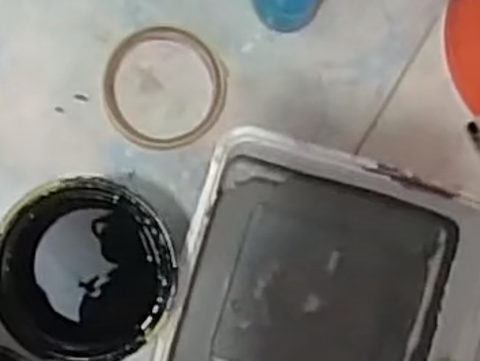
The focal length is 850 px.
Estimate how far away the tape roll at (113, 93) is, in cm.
59.8
